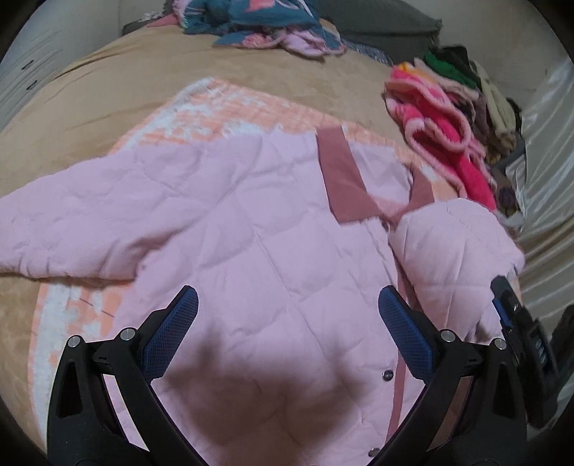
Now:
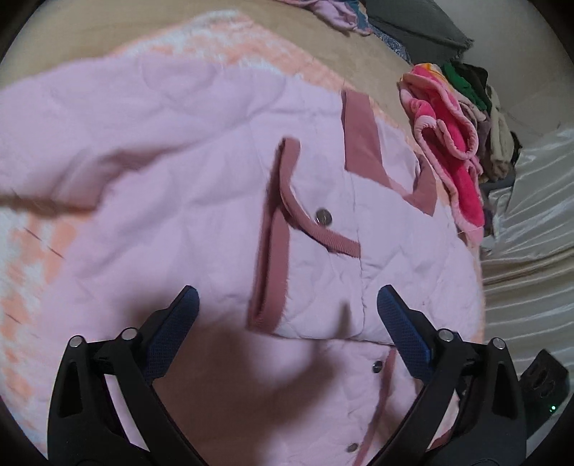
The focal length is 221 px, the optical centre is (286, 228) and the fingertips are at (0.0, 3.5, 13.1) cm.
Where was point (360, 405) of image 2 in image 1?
[373, 411]
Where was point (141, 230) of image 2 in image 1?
[167, 291]
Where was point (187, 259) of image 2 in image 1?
[203, 307]
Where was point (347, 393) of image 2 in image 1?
[358, 400]
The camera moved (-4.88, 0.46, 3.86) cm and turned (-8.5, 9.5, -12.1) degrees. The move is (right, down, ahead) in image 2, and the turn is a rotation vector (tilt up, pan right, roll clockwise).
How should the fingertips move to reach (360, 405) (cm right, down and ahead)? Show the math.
In image 1: (373, 411)
Lens distortion: too large to triangulate
Depth by eye: about 15.3 cm
Right of the camera: about 7.1 cm
Down from the camera: about 17.1 cm
Offset = (right, down, depth) - fingertips = (7.1, 17.1, 15.3) - (0.0, 3.5, 13.1) = (7.1, 13.6, 2.2) cm
If I closed now, would that point be between the fingertips? no
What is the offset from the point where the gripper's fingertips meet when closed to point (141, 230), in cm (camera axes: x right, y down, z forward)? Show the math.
In image 1: (167, 291)
Lens distortion: too large to triangulate
Depth by eye: about 11.5 cm
Right of the camera: about -8.9 cm
Down from the camera: about 0.1 cm
Offset = (right, down, depth) - fingertips = (-8.9, 0.1, 11.5) - (0.0, 3.5, 13.1) = (-8.9, -3.4, -1.6) cm
If I closed now, would that point be between the fingertips? no
